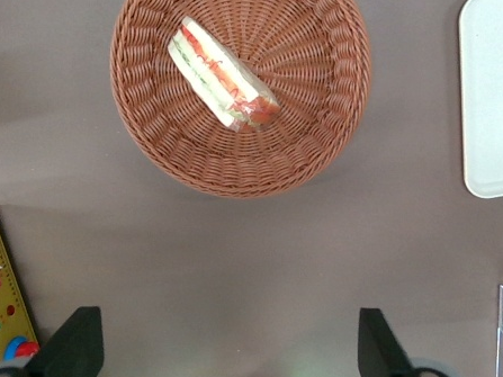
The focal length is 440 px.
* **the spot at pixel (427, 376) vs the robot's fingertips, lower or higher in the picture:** Lower.
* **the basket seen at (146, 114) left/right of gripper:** Left.
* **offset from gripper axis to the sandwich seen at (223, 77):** Left by 3 cm, then up by 10 cm.
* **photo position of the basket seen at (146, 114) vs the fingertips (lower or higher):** Higher.
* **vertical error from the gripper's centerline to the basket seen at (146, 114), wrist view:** Up by 6 cm.
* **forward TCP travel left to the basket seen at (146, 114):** 38 cm.
